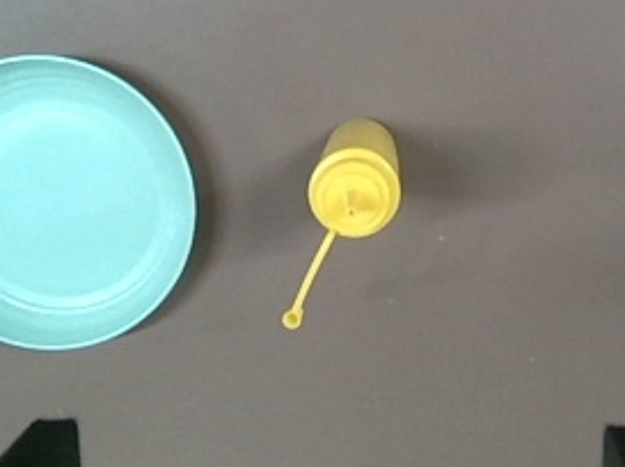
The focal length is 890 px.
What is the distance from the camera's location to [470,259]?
613 mm

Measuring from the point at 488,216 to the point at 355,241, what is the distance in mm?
93

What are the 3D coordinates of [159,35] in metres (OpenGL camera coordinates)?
(-0.102, 0.133, -0.593)

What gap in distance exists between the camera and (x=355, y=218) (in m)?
0.459

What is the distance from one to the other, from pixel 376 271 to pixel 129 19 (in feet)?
0.782

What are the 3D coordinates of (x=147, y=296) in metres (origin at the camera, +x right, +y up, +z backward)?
(-0.109, -0.040, -0.619)

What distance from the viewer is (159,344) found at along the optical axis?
650mm

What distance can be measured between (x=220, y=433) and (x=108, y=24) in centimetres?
29.8

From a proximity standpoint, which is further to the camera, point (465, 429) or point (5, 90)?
point (465, 429)

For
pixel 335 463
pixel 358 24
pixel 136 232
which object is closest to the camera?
pixel 358 24

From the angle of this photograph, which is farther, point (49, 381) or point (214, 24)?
point (49, 381)

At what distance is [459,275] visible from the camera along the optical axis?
0.616 meters

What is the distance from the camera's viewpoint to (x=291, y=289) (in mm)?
630

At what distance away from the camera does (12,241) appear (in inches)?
24.91

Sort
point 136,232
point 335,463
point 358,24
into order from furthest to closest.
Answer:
point 335,463 > point 136,232 > point 358,24

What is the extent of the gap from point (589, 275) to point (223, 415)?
0.277 metres

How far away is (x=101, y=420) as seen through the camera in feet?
2.196

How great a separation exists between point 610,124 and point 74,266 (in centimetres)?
37.8

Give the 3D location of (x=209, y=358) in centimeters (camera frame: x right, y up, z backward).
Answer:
(-7.0, -8.6, -64.9)

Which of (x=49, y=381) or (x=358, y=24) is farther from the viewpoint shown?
(x=49, y=381)

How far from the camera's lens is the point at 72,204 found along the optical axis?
62.2 centimetres

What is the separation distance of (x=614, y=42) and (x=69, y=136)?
370mm

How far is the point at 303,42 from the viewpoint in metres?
0.585
